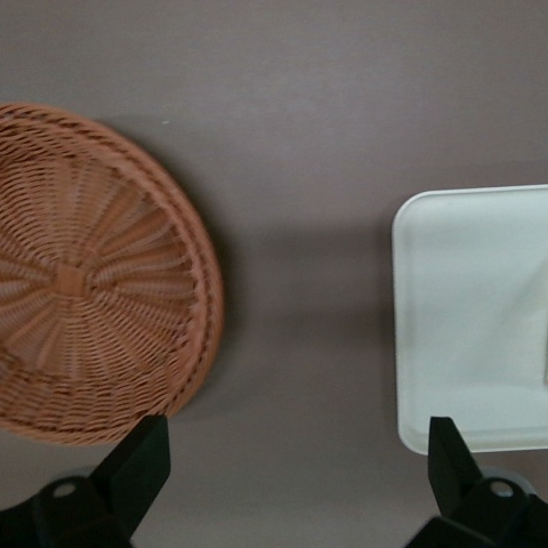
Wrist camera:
In the gripper's forward direction, the gap from the tips to the cream tray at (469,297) measures 25 centimetres.
The fingertips will meet the reddish-brown wicker basket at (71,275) after a gripper-frame move of 23 centimetres to the left, 2 centimetres up and 24 centimetres forward.
Laterally, the cream tray lies away from the gripper tips by 14 centimetres to the right.
